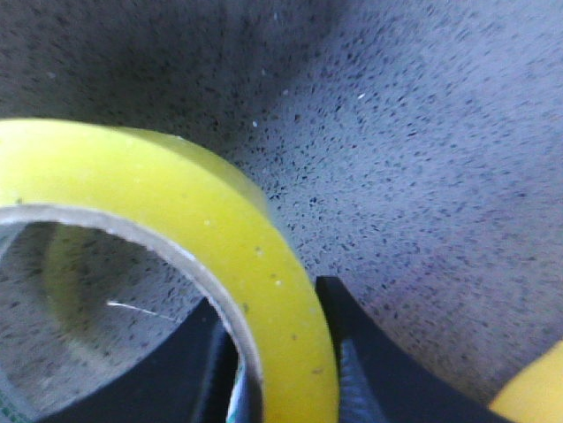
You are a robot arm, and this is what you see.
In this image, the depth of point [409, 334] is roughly 20.0 centimetres.
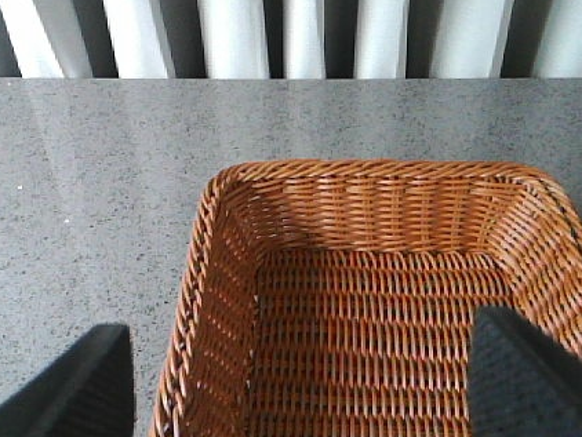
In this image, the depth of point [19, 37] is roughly 65.5 centimetres.
